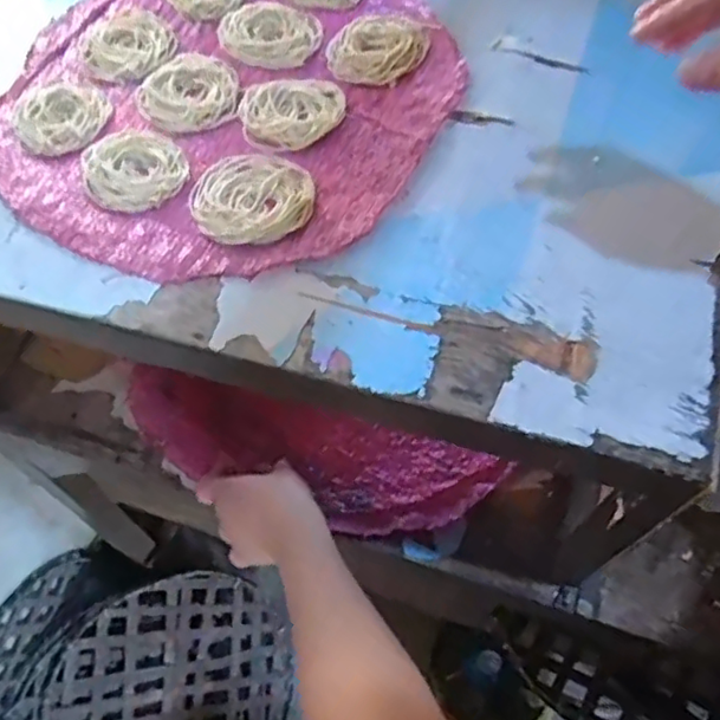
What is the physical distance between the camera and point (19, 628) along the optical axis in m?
0.960

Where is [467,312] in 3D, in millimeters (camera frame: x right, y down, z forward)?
(63, -27, 415)

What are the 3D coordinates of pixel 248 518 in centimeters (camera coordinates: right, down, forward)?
(-8.7, 12.3, 52.3)

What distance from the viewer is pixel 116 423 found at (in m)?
0.646

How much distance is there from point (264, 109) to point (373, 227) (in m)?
0.128

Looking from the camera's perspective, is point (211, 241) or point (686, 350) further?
point (211, 241)

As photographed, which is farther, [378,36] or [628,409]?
[378,36]

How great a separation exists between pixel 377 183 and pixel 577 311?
155mm

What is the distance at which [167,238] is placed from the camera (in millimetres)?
444

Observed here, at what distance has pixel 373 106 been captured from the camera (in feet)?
1.672

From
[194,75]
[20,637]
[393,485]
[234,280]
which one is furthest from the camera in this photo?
[20,637]

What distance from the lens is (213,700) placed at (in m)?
1.111

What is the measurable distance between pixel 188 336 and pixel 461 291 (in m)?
0.165

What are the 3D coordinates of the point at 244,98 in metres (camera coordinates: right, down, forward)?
(-0.084, -0.187, 0.506)

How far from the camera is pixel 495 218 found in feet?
1.479

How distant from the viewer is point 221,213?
449 mm

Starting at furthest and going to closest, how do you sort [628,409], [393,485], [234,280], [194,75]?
1. [393,485]
2. [194,75]
3. [234,280]
4. [628,409]

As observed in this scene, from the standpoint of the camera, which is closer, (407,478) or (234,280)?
(234,280)

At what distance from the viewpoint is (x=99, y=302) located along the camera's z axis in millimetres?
420

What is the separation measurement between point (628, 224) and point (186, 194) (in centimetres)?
28.4

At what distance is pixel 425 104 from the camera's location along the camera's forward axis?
50.8cm

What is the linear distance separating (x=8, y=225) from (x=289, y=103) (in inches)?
8.29

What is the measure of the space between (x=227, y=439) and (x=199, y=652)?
0.664 m
